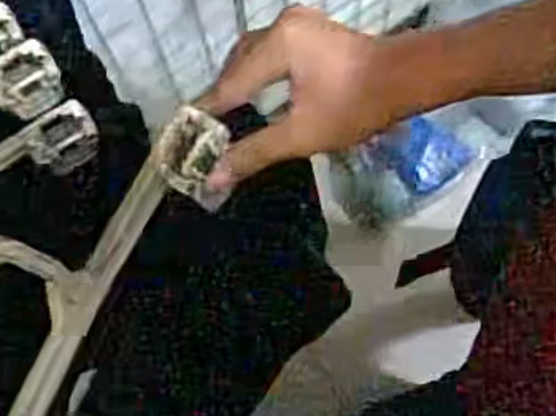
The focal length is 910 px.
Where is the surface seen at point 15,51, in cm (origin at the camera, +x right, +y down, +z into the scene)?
(-14.7, -8.8, 50.6)

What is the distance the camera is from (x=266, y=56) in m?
0.450

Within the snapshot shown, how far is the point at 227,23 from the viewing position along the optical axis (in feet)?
3.259

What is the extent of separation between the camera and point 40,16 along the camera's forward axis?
55.1 centimetres

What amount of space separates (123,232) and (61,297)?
0.044 m

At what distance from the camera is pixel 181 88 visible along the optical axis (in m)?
1.070

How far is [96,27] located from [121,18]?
2.7 centimetres

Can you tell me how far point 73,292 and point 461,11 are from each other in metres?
1.088

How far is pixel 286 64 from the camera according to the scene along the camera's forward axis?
1.477 feet

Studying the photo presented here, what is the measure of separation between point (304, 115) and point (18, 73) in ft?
0.581

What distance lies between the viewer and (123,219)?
44.0 cm

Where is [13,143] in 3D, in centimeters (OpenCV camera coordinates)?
(-14.8, -3.6, 50.6)

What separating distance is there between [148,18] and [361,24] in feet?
1.425

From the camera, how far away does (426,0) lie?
131.6 centimetres

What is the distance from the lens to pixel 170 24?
0.919 m

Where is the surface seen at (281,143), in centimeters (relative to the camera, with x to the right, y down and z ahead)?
(0.2, -3.3, 46.1)

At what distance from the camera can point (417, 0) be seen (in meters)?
1.292

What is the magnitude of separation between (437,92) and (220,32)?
1.862 feet
